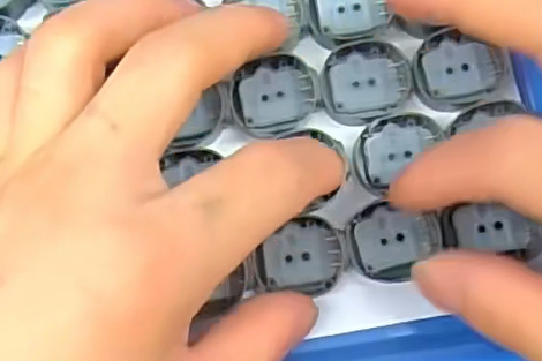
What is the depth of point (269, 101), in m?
0.22
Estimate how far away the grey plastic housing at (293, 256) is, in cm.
21.0
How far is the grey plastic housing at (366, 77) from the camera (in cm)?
22.0
